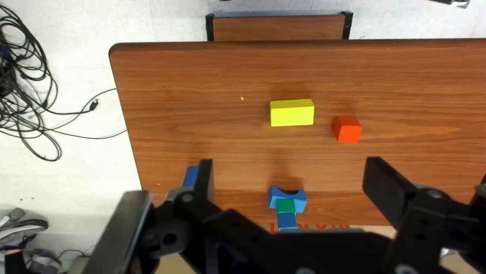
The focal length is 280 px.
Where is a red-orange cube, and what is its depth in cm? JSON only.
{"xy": [347, 129], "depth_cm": 40.3}
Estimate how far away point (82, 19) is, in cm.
111.0
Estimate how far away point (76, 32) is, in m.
1.14
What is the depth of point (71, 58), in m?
1.19
